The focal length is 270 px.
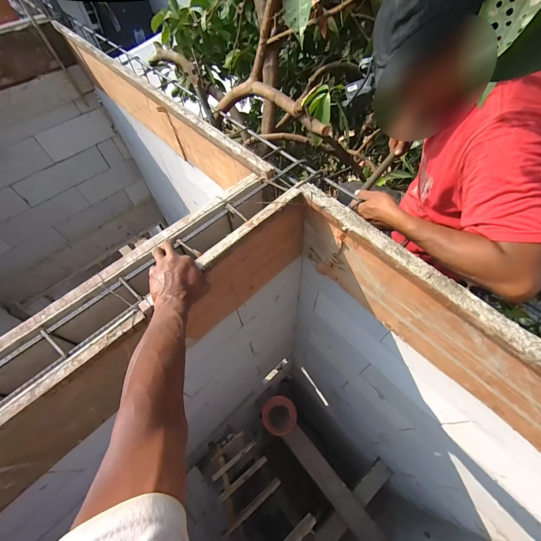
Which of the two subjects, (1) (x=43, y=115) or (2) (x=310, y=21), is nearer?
(2) (x=310, y=21)

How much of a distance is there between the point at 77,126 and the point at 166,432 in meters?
2.331

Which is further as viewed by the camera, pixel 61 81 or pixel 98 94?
pixel 98 94

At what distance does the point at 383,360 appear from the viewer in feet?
3.279

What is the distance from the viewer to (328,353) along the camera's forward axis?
1.440m

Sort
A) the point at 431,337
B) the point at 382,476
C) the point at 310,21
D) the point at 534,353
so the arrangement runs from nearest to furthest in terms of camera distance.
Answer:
the point at 534,353, the point at 431,337, the point at 310,21, the point at 382,476

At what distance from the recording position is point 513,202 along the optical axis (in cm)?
45.5

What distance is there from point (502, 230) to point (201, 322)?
0.699 meters

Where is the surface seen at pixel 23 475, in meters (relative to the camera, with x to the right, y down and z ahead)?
(-0.544, 0.450, 0.601)

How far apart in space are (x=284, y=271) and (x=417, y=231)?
73.5 cm

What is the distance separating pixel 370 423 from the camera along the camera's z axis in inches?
63.82

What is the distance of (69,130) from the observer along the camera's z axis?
1.855m

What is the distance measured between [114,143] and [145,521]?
2.495 meters

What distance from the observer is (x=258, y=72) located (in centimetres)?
116.8

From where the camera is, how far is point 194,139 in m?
1.014

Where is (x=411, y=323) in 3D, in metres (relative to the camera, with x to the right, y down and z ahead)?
(0.359, 0.135, 0.693)

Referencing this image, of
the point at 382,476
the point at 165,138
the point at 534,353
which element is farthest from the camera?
the point at 382,476

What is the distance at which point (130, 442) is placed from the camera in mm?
239

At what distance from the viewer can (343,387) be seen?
1634mm

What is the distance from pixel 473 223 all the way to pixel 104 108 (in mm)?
2340

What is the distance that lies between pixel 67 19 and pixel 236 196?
1.804 m

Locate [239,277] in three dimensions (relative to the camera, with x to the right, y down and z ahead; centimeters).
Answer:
(-8.7, 2.0, 75.5)

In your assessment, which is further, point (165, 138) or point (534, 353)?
point (165, 138)
